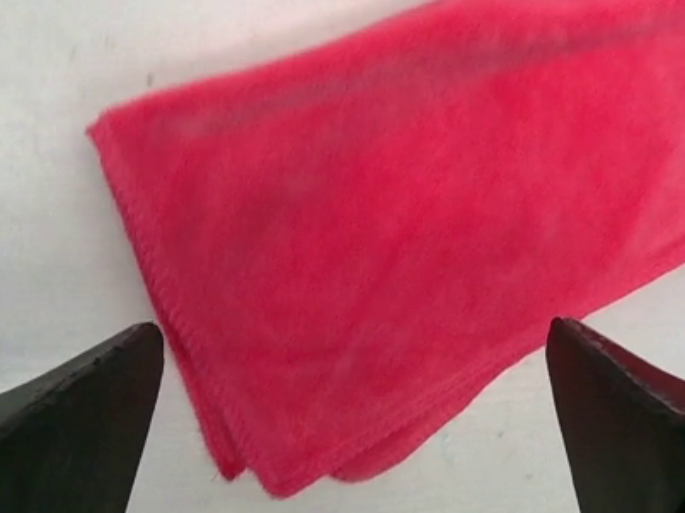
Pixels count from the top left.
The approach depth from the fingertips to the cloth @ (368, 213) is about 92 mm.
